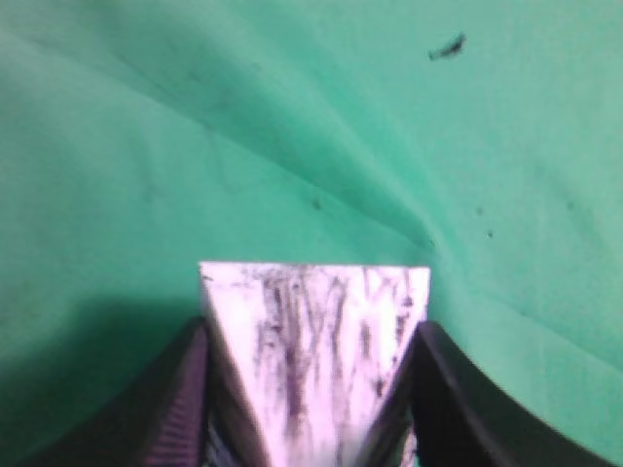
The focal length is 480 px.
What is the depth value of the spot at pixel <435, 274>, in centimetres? I'd estimate 23.6 centimetres.
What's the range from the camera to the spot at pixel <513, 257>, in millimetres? Estimated at 238 millimetres.
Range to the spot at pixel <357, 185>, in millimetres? 231 millimetres from the camera.
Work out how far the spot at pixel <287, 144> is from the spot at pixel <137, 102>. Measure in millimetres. Roughly 72 millimetres in a straight line.
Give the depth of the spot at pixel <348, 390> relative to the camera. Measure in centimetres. Somewhere near 11.1 centimetres.
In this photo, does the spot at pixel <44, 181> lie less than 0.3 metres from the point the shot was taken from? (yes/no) Yes
